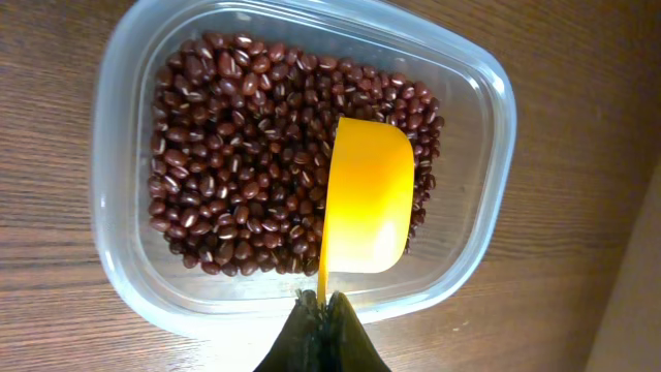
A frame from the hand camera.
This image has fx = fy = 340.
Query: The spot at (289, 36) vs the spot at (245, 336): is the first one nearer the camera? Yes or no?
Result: yes
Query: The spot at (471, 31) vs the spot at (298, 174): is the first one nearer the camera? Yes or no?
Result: no
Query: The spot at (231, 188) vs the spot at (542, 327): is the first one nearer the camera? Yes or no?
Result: yes
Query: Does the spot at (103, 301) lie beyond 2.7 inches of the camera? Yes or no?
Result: yes
